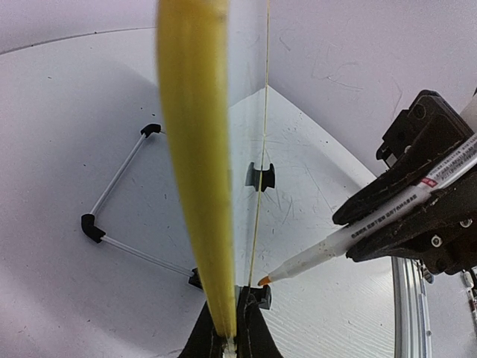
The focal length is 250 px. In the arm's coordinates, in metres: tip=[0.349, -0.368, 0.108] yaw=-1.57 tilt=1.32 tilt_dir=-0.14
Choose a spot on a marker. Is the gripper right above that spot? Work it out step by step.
Marker: pixel (378, 219)
Going straight down, the gripper lands at: (162, 339)
Gap right in the image ≈ 0.035 m
Gap up in the image ≈ 0.018 m
Image right, in the arm's axes = (cos(yaw), sin(yaw)) = (cos(-1.57), sin(-1.57)) = (0.001, -1.000)
Image up, in the arm's axes = (-sin(yaw), cos(yaw)) = (1.000, 0.001)
Move = gap right × image right + gap up × image up = 0.035 × (0.001, -1.000) + 0.018 × (1.000, 0.001) = (0.018, -0.035) m
Target = tip + move = (0.349, -0.368) + (0.018, -0.035) = (0.367, -0.403) m
Length of the move = √(0.018² + (-0.035)²) = 0.039 m
Lined up (within 0.02 m)? 0.039 ≥ 0.02, so no
